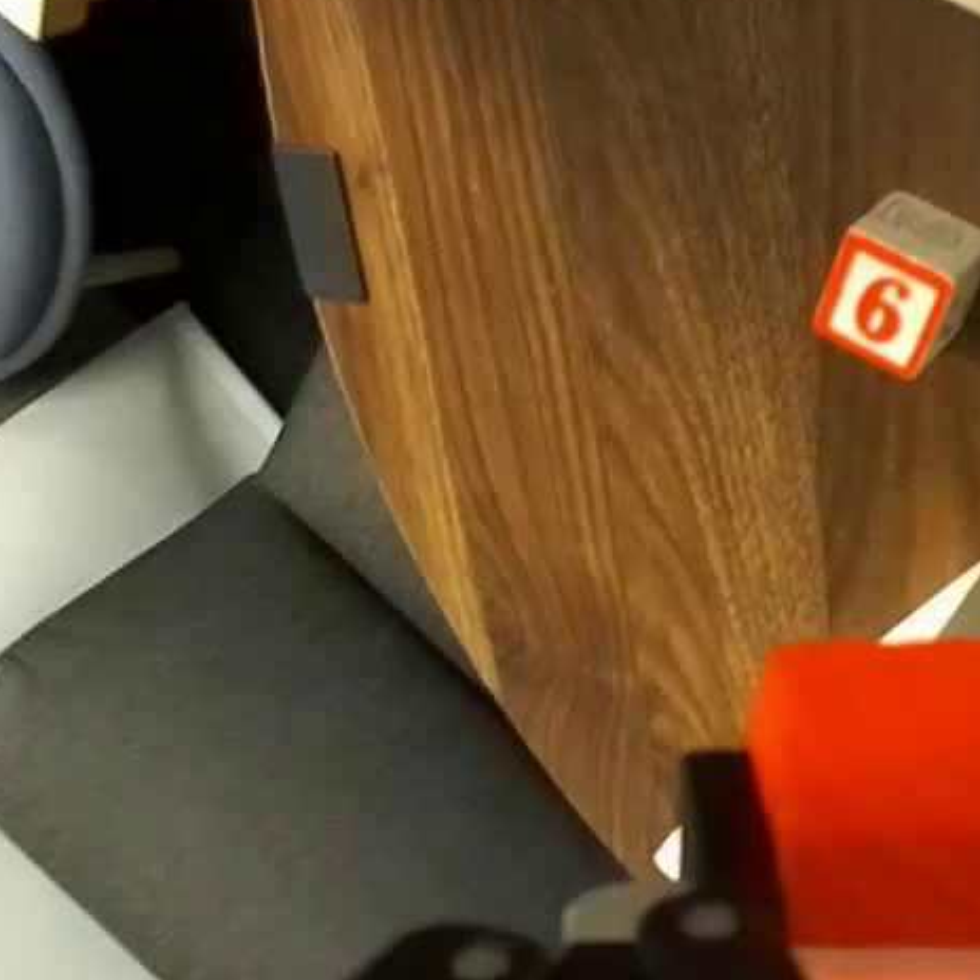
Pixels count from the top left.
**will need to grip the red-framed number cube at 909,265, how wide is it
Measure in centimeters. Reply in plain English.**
3.3 cm

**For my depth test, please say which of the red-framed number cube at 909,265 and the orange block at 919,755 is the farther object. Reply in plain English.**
That would be the red-framed number cube.

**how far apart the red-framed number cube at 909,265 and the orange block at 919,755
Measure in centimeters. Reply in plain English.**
The distance is about 25.2 cm.

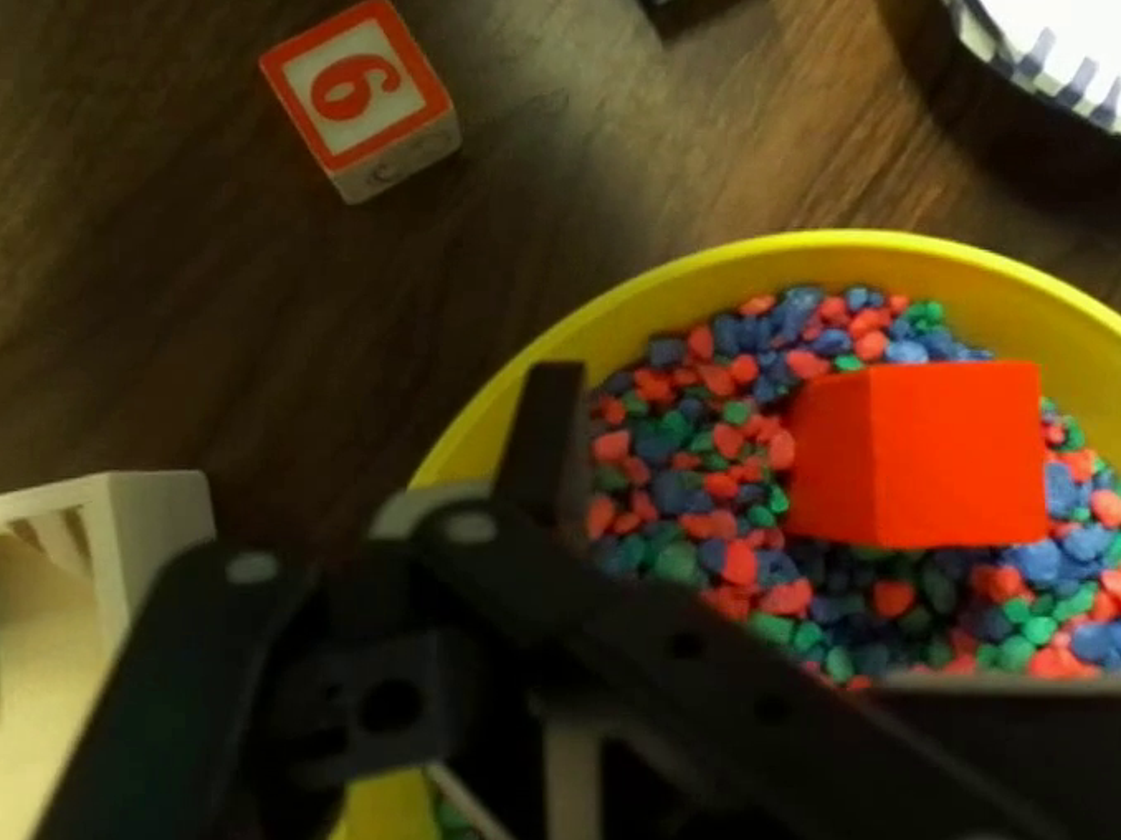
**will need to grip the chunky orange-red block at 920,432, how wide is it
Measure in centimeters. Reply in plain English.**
2.9 cm

